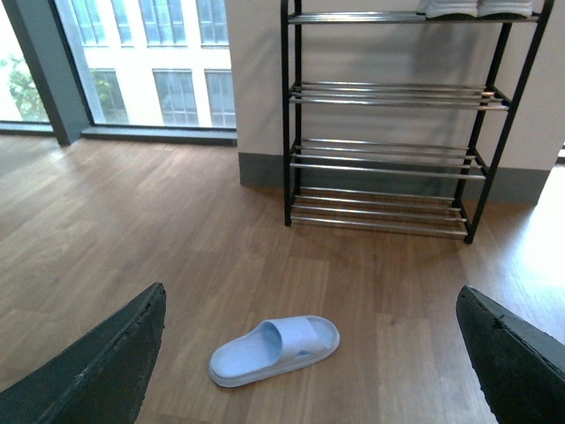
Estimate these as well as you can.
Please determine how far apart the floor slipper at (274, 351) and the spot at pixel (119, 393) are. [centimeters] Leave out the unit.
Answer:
61.0
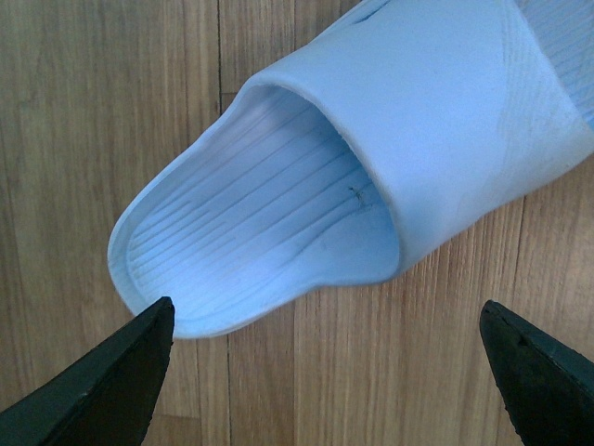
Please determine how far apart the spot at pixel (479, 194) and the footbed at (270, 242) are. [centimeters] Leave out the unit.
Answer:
8.8
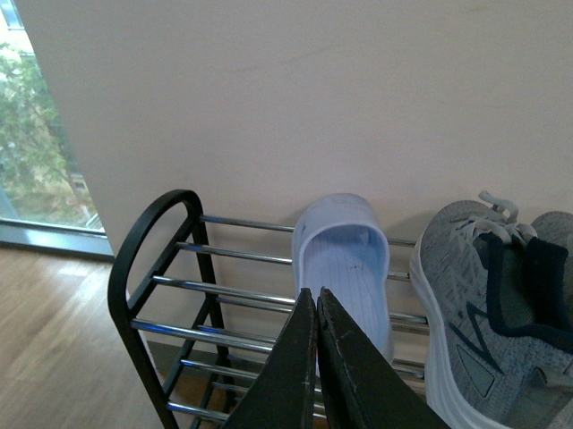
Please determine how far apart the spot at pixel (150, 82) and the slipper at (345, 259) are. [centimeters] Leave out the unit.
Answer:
30.6
